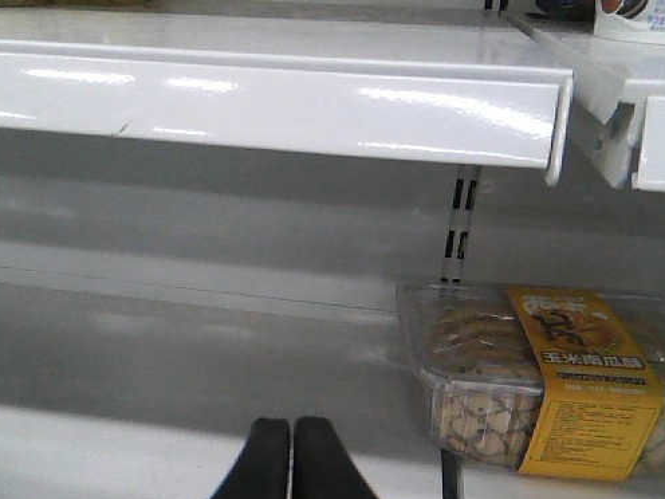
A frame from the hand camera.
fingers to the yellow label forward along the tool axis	10.4 in
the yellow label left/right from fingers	right by 7.8 in
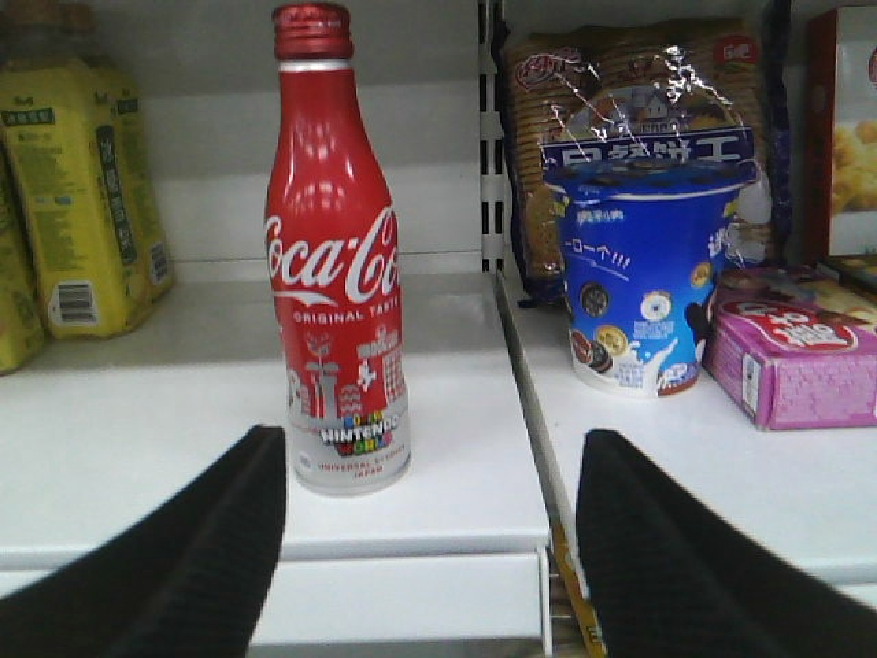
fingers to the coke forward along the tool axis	5.5 in
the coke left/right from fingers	left by 1.5 in
